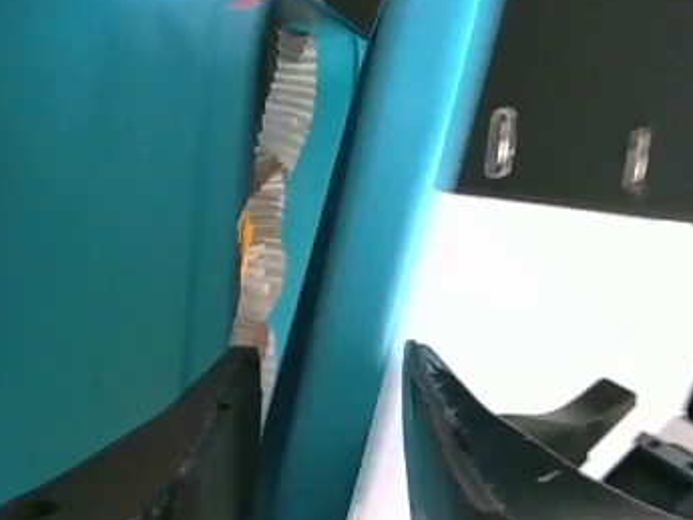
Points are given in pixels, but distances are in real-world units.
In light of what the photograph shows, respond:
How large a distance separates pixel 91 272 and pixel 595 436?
295 mm

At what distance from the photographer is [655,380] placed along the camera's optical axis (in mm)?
769

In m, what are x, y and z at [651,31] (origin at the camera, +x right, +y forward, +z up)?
(0.176, 0.456, 0.132)

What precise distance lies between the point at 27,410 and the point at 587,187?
393 mm

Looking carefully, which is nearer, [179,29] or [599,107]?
[179,29]

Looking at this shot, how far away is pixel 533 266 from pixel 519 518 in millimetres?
715

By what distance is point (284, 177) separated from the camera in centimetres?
30.5

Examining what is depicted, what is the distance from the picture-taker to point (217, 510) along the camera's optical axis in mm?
108

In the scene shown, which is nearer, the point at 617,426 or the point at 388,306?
the point at 388,306

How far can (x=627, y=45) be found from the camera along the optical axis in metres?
0.46

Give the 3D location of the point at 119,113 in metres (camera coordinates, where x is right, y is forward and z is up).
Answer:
(-0.040, 0.138, 0.026)

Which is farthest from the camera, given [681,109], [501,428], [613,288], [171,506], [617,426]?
[613,288]

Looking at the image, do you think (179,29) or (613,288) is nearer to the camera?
(179,29)

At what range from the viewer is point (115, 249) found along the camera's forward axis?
5.53 inches

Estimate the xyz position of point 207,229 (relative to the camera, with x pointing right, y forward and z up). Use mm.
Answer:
(-24, 137, 5)

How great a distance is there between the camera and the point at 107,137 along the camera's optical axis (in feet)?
0.45

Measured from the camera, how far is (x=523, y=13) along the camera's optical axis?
1.523ft

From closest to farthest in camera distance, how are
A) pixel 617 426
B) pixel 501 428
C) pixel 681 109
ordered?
pixel 501 428 → pixel 617 426 → pixel 681 109

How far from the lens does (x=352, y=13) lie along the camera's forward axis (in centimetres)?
47.9

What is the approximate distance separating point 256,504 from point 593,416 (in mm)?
284

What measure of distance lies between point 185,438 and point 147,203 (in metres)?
0.05

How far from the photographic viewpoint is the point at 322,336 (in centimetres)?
12.3

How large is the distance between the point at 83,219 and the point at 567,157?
0.38 metres
